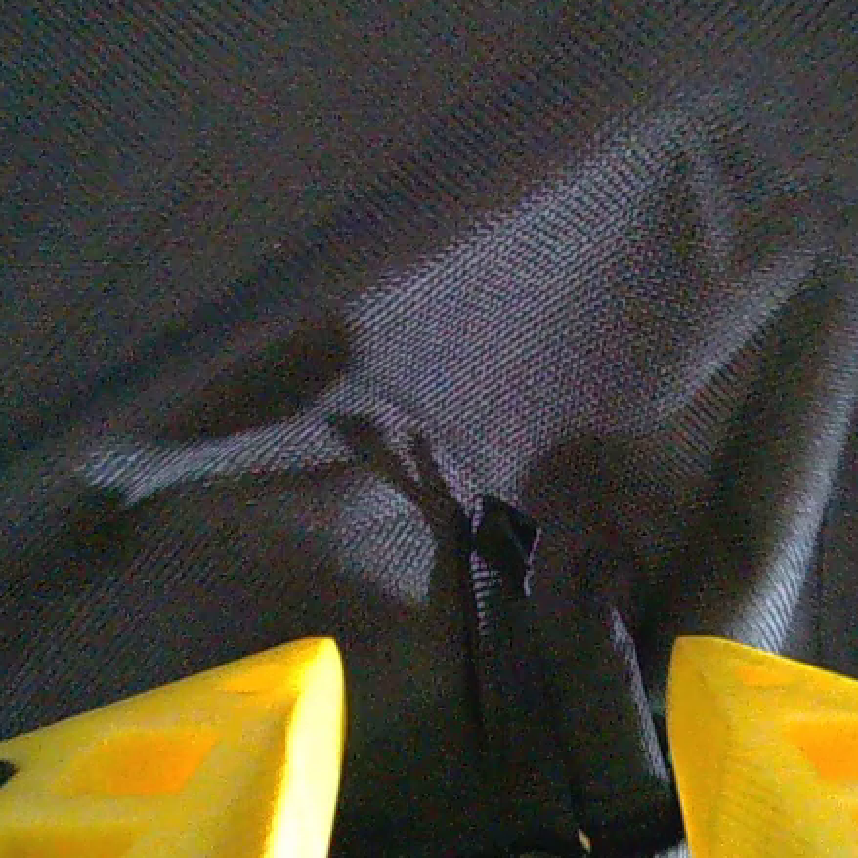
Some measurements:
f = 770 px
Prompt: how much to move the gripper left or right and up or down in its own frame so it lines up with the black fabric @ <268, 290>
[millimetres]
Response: left by 29 millimetres, up by 43 millimetres

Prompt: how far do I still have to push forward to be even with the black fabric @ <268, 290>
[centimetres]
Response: about 2.0 centimetres

